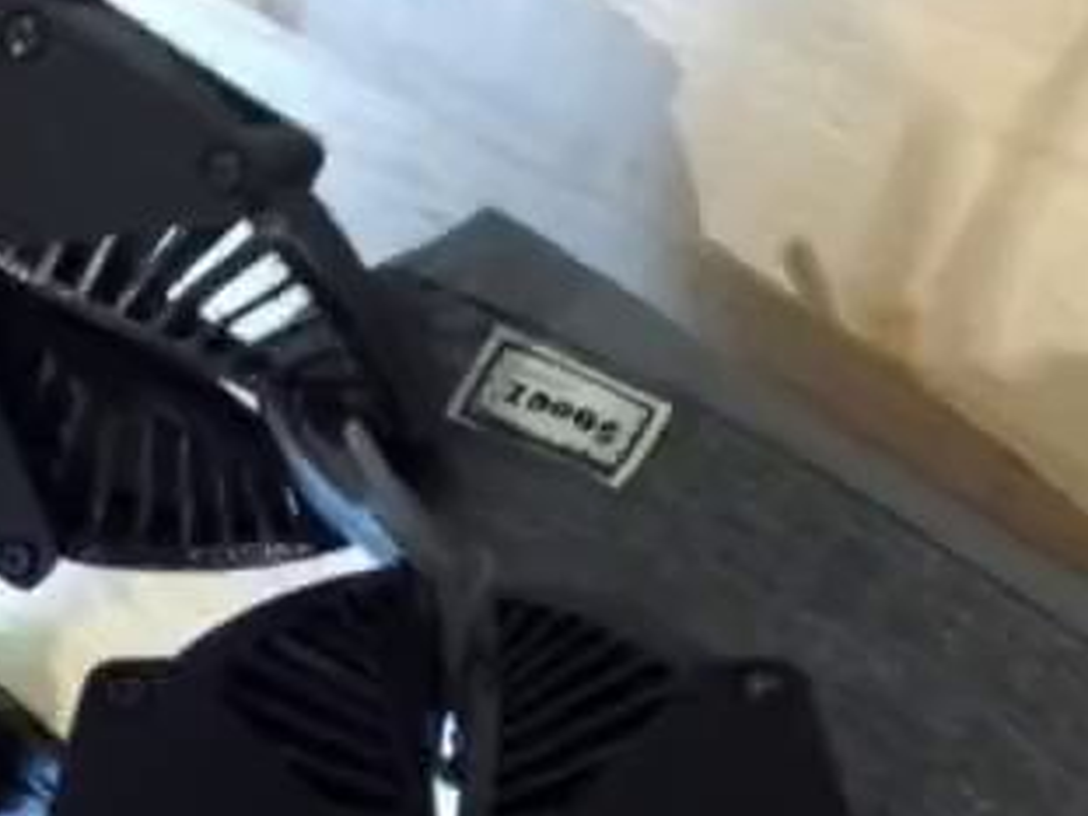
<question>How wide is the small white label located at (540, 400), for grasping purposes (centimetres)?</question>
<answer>1.7 cm</answer>
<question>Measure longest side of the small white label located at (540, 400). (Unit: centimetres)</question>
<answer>3.5 cm</answer>
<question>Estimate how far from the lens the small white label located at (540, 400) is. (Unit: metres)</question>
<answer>0.230 m</answer>
